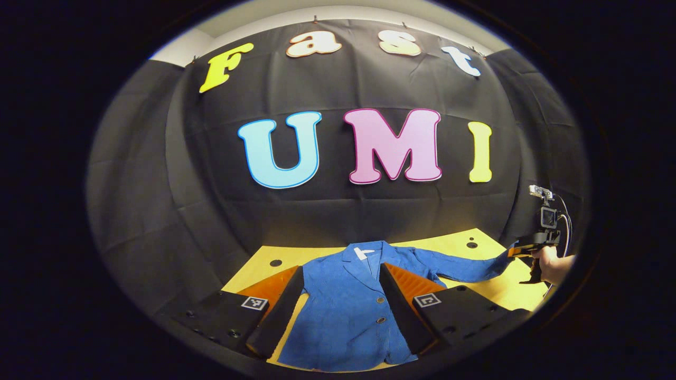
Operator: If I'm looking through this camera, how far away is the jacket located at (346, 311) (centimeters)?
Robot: About 34.9 centimeters.
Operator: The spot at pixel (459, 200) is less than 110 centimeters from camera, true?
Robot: Yes.
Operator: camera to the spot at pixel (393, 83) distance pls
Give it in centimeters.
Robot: About 47.2 centimeters.
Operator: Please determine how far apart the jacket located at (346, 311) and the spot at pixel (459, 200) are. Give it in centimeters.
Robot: About 68.3 centimeters.
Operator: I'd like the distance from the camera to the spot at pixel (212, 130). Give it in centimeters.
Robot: About 54.0 centimeters.
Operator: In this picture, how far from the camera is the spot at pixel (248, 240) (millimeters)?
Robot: About 763 millimeters.
